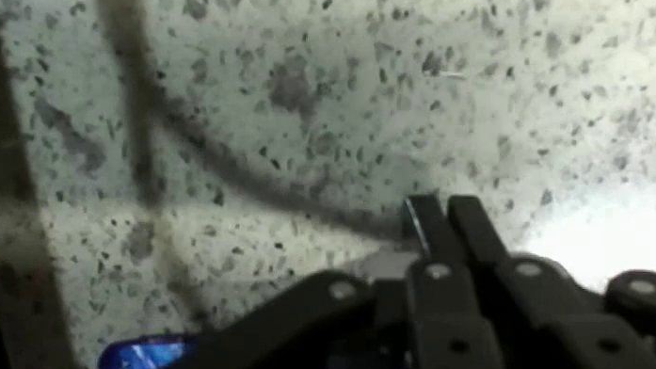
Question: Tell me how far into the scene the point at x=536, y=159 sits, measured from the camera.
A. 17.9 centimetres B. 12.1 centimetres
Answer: A

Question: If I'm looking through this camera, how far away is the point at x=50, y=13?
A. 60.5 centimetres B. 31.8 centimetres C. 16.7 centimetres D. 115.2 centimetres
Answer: C

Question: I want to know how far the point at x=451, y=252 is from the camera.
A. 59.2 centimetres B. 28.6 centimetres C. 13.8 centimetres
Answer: C

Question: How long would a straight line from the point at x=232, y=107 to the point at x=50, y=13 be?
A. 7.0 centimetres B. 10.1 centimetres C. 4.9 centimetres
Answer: C

